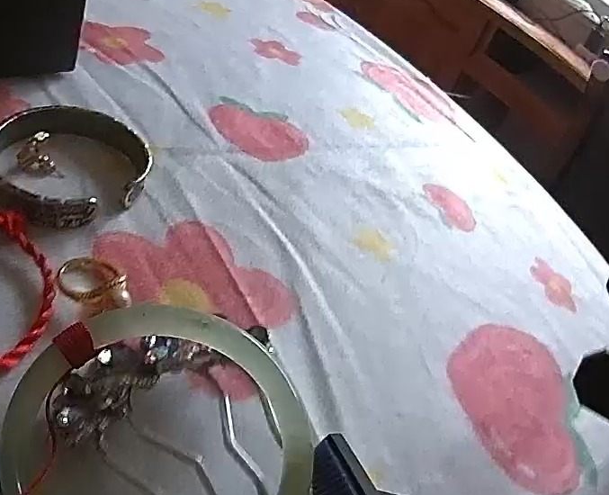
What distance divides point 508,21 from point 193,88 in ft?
3.91

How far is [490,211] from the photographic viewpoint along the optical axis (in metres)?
0.30

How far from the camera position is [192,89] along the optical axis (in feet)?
0.87

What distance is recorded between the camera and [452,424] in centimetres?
17.8

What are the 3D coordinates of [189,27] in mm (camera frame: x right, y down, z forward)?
(-66, -140, 325)

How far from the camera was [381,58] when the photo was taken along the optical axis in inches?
16.59

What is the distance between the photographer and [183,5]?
35.2 centimetres

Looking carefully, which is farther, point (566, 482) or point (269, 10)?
point (269, 10)

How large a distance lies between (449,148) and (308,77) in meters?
0.10

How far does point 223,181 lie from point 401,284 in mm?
82

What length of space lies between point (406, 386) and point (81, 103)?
0.573 feet

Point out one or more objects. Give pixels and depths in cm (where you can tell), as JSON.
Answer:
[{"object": "strawberry-print cloth", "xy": [338, 250], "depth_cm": 21.7}, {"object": "jade bangle", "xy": [158, 457]}, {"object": "metal hair comb", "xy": [93, 393], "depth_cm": 12.2}, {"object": "small gold ring", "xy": [87, 282]}, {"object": "silver cuff", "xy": [67, 172], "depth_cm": 18.7}]

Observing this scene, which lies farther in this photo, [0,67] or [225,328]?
[0,67]

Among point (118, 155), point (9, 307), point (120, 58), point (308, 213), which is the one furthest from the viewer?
point (120, 58)

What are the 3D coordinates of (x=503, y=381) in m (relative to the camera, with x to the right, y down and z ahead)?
(0.081, 0.049, 0.206)

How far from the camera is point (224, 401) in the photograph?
0.15m

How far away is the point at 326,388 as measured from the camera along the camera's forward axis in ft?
0.54

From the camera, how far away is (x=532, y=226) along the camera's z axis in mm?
317
